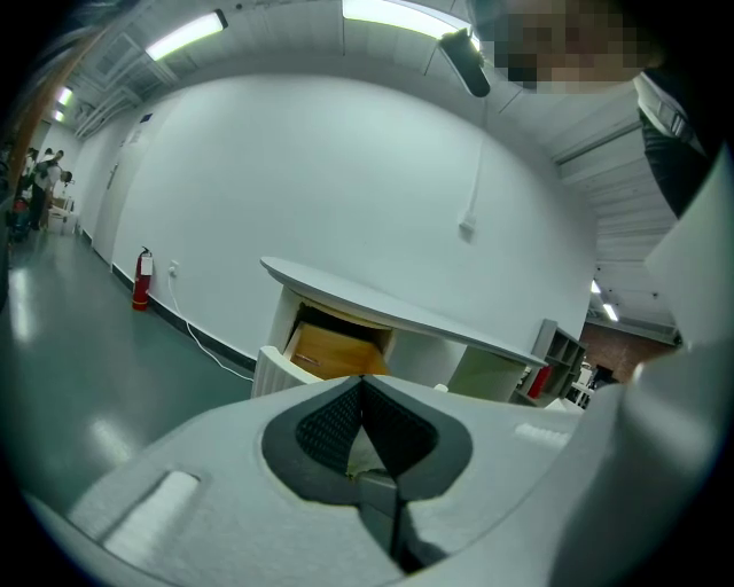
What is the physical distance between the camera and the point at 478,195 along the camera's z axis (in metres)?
0.914

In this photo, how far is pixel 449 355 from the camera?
3.229 ft

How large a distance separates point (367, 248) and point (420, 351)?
669mm

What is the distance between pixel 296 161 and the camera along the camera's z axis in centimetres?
84.1

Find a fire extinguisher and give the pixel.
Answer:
[140,280]

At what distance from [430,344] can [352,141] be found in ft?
4.292

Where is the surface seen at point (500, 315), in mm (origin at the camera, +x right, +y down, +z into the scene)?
(923, 172, 1004)

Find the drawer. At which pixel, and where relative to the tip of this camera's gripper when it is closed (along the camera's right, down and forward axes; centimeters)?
(334,351), offset (-9.8, 12.1, 36.8)

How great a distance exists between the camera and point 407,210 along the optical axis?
35.45 inches

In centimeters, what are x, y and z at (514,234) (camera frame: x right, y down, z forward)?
(103.3, -39.3, 95.5)

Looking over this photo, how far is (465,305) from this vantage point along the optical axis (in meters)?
0.976

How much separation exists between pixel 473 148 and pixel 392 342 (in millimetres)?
1385

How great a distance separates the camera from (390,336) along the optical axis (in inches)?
17.47

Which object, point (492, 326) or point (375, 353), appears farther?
point (492, 326)

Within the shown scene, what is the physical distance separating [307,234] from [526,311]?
1.600 metres

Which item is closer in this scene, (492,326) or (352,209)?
(352,209)

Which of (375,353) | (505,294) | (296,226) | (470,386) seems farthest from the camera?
(505,294)

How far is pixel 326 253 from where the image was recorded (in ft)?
2.950

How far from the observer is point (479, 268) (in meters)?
0.958
